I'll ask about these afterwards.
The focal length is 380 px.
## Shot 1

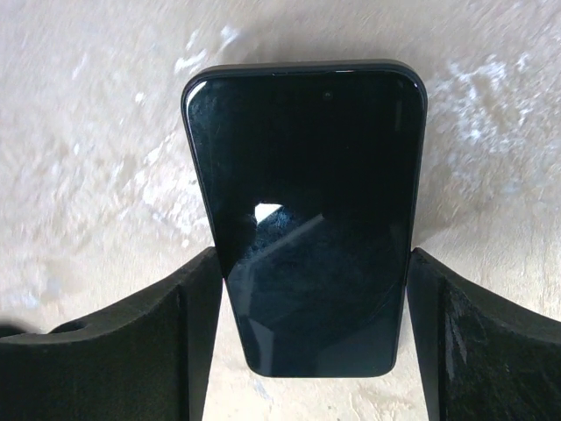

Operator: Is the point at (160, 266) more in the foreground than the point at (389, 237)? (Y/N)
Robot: N
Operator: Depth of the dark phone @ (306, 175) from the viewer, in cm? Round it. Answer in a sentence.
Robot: It's 12 cm away.
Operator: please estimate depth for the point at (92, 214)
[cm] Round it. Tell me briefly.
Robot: Roughly 17 cm.
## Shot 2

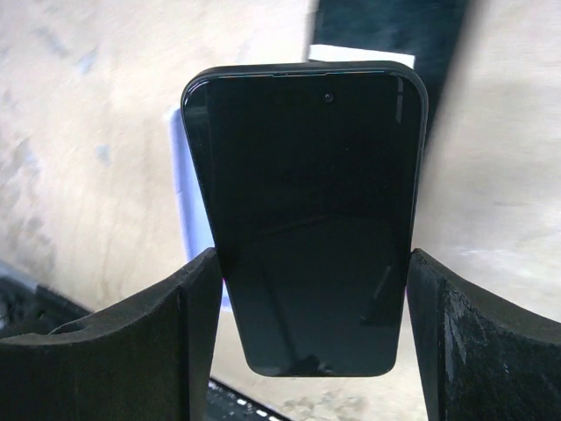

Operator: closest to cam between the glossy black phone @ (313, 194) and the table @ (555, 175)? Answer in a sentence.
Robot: The nearer one is the glossy black phone.
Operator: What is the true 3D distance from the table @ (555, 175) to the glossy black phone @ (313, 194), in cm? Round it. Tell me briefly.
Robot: Roughly 13 cm.
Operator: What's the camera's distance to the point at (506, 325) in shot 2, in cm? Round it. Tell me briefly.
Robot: About 7 cm from the camera.
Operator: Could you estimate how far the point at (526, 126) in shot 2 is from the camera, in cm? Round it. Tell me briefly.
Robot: 17 cm or so.
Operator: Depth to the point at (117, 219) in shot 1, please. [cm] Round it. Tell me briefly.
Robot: 17 cm or so.
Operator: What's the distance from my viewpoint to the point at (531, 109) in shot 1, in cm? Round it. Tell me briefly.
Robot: 12 cm, roughly.
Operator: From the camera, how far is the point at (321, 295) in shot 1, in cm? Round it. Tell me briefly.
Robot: 15 cm from the camera.
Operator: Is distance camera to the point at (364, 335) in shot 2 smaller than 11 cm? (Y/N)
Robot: N
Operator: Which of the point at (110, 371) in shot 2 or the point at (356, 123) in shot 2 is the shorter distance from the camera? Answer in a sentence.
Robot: The point at (110, 371) in shot 2 is the nearer one.
